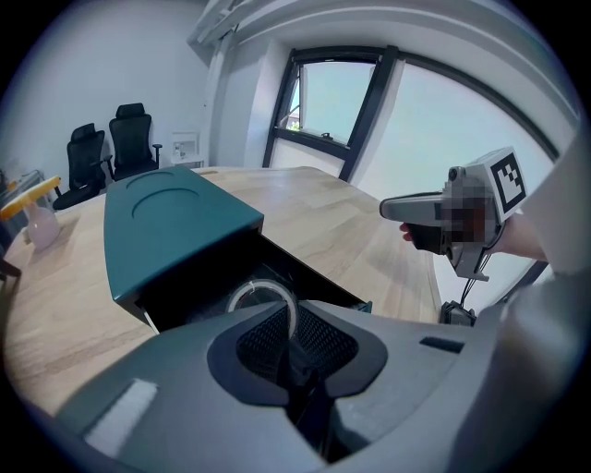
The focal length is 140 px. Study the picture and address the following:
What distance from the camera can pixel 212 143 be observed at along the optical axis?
171.3 centimetres

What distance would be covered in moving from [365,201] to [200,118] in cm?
239.9

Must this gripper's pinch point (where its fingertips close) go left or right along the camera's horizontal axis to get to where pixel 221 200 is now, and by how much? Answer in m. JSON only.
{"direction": "left", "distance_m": 0.099}

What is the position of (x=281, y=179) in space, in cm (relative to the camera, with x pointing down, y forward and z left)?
(-20.1, 49.1, 5.1)

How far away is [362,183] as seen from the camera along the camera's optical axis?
3.350ft

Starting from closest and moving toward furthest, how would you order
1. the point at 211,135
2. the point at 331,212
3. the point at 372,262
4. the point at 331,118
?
1. the point at 372,262
2. the point at 331,212
3. the point at 331,118
4. the point at 211,135

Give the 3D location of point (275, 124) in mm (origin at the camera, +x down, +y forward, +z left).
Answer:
(-1162, 1241, 203)

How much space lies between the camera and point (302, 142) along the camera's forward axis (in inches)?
45.48

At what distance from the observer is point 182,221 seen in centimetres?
11.5

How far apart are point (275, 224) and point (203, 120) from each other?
1.982 metres

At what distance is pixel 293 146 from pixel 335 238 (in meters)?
1.352

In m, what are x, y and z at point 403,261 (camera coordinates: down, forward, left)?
(0.067, 0.284, -0.260)

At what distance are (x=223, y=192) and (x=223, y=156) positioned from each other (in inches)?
76.52

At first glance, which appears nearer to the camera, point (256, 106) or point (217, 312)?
point (217, 312)

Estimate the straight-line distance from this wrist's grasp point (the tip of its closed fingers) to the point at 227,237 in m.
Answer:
0.087

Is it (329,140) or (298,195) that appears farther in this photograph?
(329,140)

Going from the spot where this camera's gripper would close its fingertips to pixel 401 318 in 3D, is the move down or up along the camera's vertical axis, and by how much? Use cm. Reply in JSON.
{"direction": "down", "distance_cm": 7.6}

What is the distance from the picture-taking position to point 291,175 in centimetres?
57.2

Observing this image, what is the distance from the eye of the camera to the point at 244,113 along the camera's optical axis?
1.083 m

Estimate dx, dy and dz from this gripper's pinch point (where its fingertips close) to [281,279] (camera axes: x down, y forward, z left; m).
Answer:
(0.005, 0.065, 0.026)

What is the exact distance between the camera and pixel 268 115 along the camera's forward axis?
115.6cm

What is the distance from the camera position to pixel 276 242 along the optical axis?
0.754ft

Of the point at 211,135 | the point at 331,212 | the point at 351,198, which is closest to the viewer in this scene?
the point at 331,212

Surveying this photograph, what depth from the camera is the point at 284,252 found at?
5.86 inches

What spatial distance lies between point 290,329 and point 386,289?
0.642ft

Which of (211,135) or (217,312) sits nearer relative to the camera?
(217,312)

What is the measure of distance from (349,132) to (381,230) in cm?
118.8
